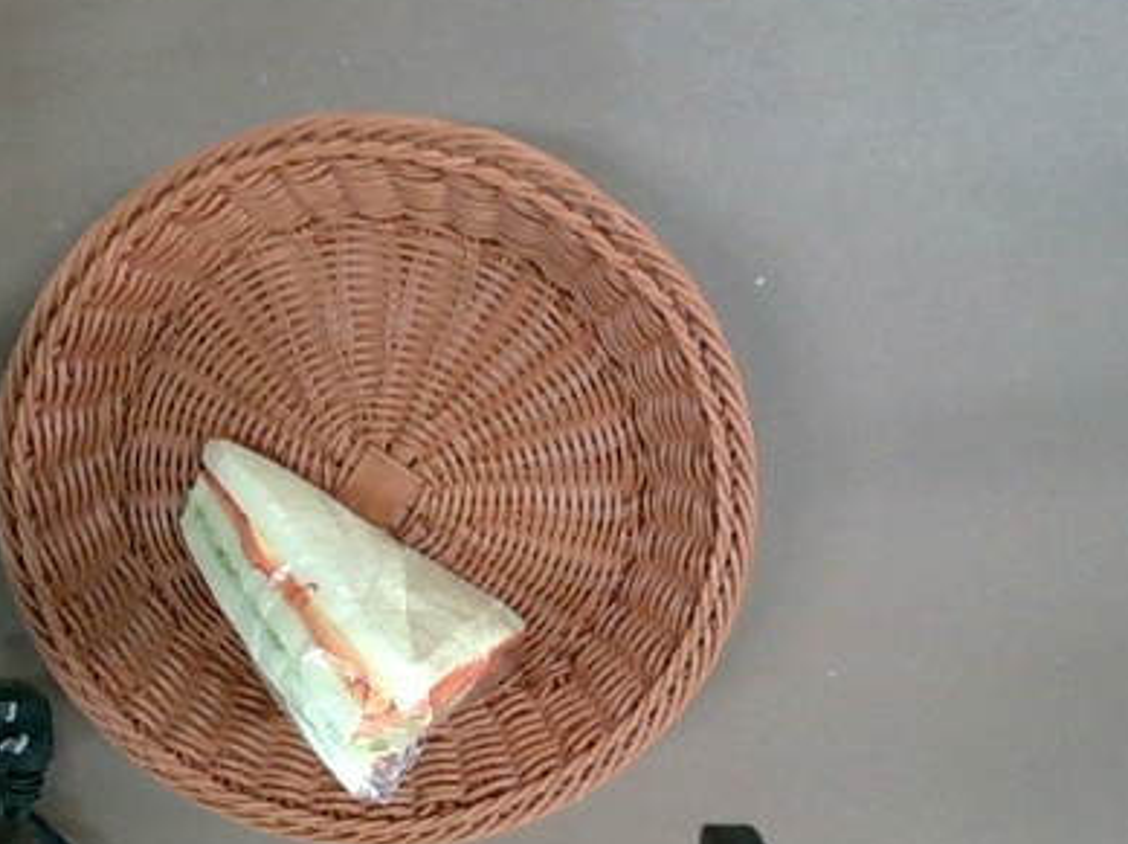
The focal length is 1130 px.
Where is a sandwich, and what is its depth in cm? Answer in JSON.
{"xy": [346, 613], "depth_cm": 39.2}
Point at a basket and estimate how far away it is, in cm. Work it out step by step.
Pixel: (482, 265)
Endpoints: (19, 601), (735, 363)
Span in the image = √((735 - 19)² + (601 - 363)²) = 755 px
Actual span ≈ 29.0 cm
Depth = focal length · actual span / span in the image = 1130 · 29.0 / 755 = 43.4 cm
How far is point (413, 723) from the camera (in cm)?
37.5
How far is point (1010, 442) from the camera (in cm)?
47.0
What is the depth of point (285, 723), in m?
0.49
